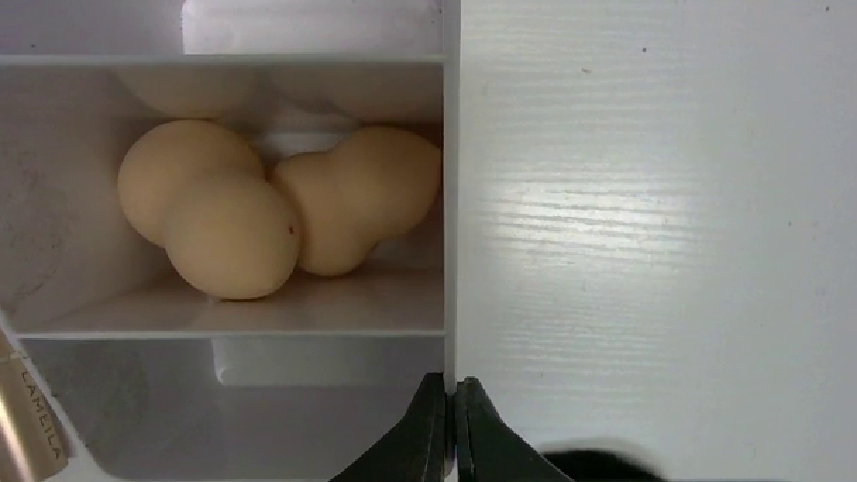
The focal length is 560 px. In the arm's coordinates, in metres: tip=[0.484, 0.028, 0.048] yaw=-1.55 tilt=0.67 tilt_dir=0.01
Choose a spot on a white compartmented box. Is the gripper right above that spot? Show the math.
White compartmented box: at (179, 386)
Going straight down, the gripper lands at: (452, 333)
Offset right in the image: about -0.089 m
Offset up in the image: about -0.010 m
Image right, in the arm's axes = (cos(yaw), sin(yaw)) = (cos(-1.55), sin(-1.55)) = (0.021, -1.000)
Image up, in the arm's axes = (-sin(yaw), cos(yaw)) = (1.000, 0.021)
Move = offset right * image right + offset up * image up = -0.089 * (0.021, -1.000) + (-0.010) * (1.000, 0.021) = (-0.012, 0.089) m
Target = tip + move = (0.484, 0.028) + (-0.012, 0.089) = (0.472, 0.117) m
Distance to move = sqrt((-0.012)^2 + 0.089^2) = 0.090 m
Lined up (within 0.02 m)? 0.090 >= 0.02, so no
